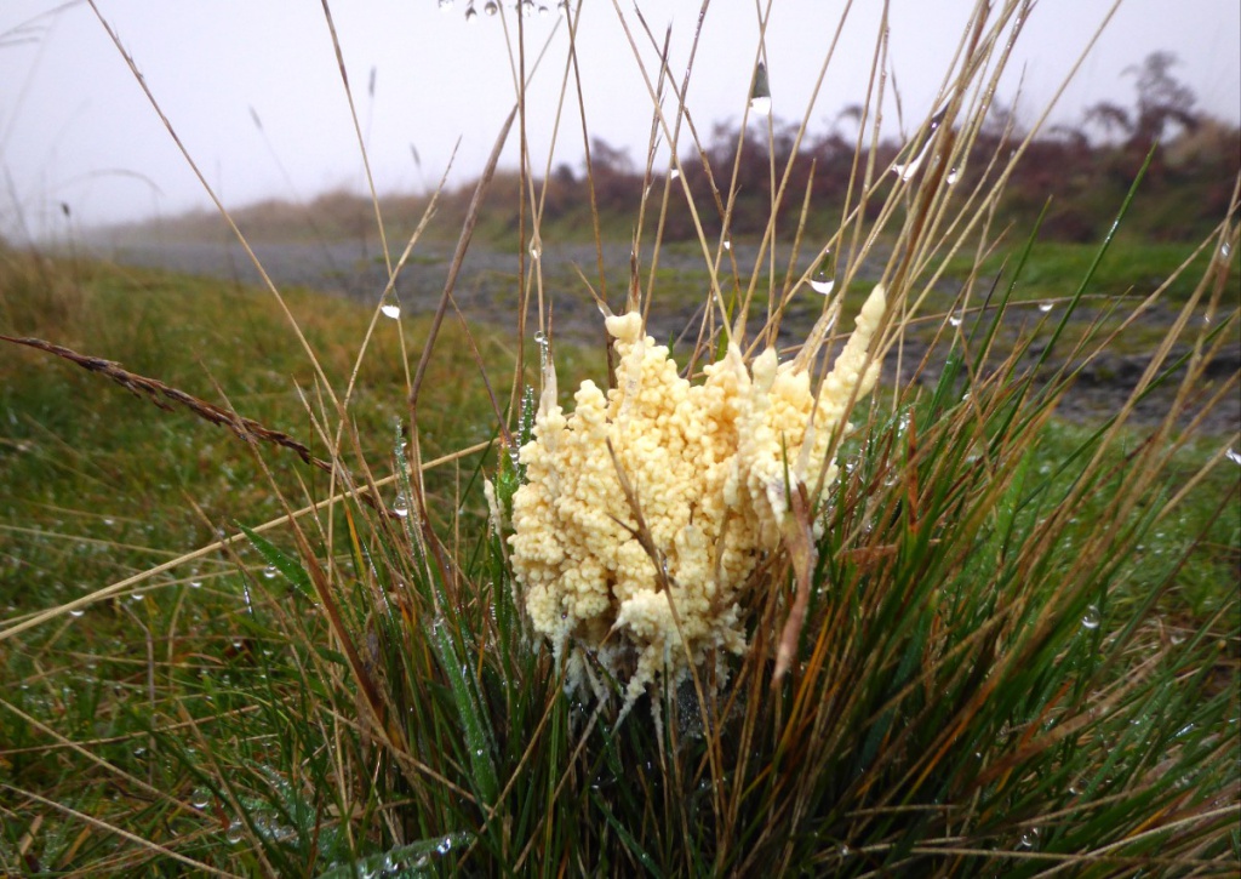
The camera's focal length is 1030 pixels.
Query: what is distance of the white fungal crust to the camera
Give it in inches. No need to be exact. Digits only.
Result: 6
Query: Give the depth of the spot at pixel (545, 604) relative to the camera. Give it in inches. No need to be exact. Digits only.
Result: 6
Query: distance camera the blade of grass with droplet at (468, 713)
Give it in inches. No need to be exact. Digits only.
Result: 6
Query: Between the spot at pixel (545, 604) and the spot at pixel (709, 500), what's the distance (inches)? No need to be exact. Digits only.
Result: 1
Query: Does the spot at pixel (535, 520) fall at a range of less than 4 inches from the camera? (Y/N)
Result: N
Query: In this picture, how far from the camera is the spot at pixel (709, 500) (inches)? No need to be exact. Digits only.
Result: 6
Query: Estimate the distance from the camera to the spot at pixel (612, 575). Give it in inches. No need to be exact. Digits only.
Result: 6
